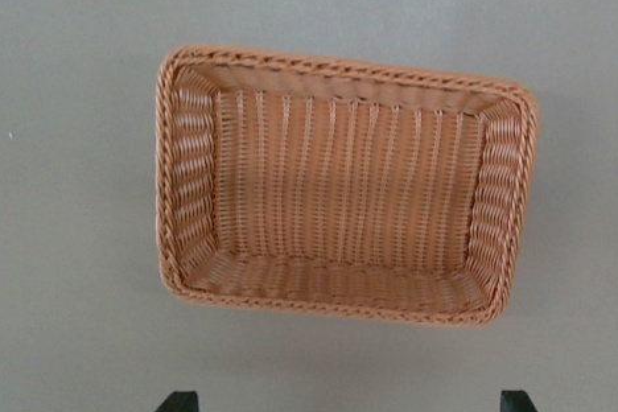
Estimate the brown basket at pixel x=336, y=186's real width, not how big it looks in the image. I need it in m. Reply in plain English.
The brown basket at pixel x=336, y=186 has a width of 0.240 m.

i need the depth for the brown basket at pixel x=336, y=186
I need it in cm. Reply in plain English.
Looking through the camera, the brown basket at pixel x=336, y=186 is about 53.0 cm away.

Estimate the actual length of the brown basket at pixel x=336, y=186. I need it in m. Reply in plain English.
The real-world length of the brown basket at pixel x=336, y=186 comes to approximately 0.342 m.

